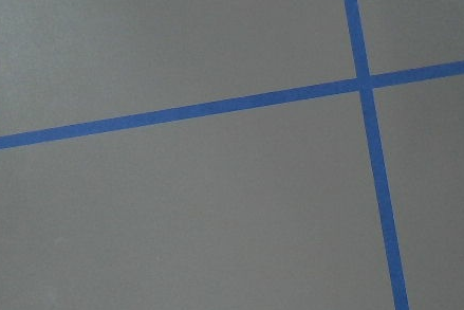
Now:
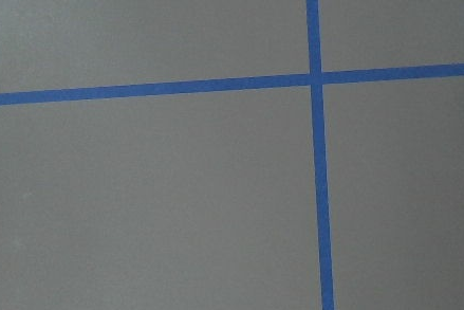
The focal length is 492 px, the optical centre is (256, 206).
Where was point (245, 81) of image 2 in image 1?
[288, 94]
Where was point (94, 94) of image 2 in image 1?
[124, 124]
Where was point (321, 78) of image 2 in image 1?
[370, 82]
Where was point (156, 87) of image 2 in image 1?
[191, 109]
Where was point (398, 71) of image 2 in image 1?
[454, 66]
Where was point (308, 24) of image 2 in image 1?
[349, 26]
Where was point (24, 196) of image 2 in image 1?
[56, 242]
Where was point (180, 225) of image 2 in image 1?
[231, 258]
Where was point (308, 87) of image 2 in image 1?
[356, 92]
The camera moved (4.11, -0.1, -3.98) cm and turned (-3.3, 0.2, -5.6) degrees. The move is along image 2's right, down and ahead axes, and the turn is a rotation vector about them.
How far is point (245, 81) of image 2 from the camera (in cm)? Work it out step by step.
Match in image 1: (288, 94)
Lens distortion: small
Corrected for the turn = (288, 94) rotated by (3.3, -0.2, 5.6) degrees = (299, 67)
Shift in x = 299 − 245 = 54 px
Pixels from centre = 299 − 256 = 43 px
Depth = (focal length × move right − pixels from centre × move ahead) / shift = (492 × 4.11 − 43 × (-3.98)) / 54 = (2022.12 − (-171.14)) / 54 = 2193.26 / 54 = 40.6 cm
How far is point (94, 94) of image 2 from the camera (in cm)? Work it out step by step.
Match in image 1: (124, 124)
Lens distortion: small
Corrected for the turn = (124, 124) rotated by (3.3, -0.2, 5.6) degrees = (131, 82)
Shift in x = 131 − 94 = 37 px
Pixels from centre = 131 − 256 = -125 px
Depth = (focal length × move right − pixels from centre × move ahead) / shift = (492 × 4.11 − (-125) × (-3.98)) / 37 = (2022.12 − 497.5) / 37 = 1524.62 / 37 = 41.2 cm
